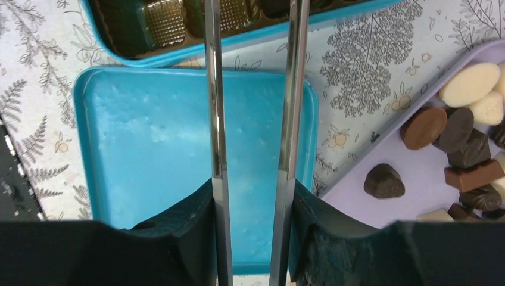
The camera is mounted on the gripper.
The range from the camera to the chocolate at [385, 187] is 21.2 cm.
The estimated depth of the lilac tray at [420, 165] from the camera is 22.4 cm.
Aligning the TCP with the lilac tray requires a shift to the right.
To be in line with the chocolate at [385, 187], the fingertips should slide 10.9 cm right.
